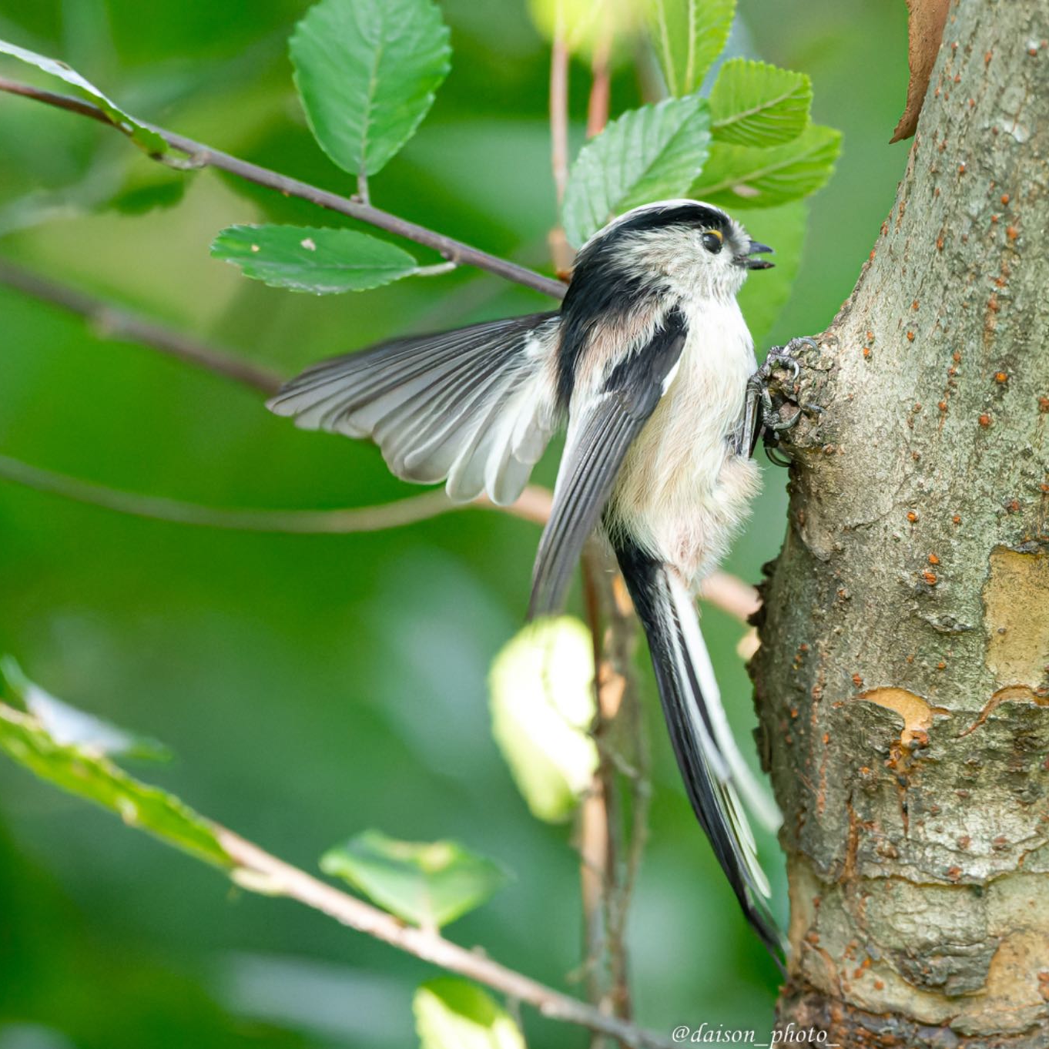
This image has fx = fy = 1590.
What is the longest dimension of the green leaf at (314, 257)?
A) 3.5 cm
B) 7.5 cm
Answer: A)
